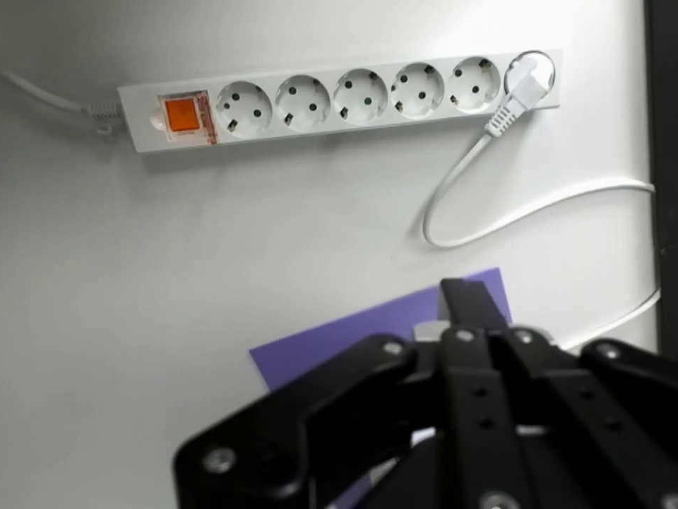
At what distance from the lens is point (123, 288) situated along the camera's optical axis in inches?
19.18

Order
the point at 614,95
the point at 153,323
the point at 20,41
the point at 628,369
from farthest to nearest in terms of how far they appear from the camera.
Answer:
the point at 153,323, the point at 614,95, the point at 20,41, the point at 628,369

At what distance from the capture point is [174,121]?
39.2 cm

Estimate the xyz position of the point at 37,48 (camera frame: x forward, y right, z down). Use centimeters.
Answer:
(39.5, -22.0, -15.1)

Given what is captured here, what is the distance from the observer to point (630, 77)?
43.2cm

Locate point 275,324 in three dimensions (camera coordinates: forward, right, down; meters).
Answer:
(0.516, -0.062, 0.069)

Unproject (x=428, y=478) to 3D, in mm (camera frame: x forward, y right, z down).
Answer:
(83, 15, 36)

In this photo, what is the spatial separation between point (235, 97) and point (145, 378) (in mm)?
300

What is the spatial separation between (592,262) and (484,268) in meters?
0.11

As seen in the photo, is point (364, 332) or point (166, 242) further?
point (364, 332)

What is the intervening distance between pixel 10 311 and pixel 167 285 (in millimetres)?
139

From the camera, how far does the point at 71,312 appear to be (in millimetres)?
493

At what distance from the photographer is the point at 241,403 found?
557 millimetres

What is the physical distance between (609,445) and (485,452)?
2.1 centimetres

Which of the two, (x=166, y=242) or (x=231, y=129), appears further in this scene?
(x=166, y=242)

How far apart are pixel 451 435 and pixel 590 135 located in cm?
44.2

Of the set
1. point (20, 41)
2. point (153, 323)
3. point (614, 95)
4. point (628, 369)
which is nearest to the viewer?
point (628, 369)

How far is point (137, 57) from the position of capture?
15.86 inches

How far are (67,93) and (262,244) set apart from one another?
7.51 inches

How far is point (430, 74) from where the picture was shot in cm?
39.7

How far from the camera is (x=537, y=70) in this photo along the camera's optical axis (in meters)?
0.37

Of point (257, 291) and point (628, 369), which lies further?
point (257, 291)

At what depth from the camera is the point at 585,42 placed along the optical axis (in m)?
0.42
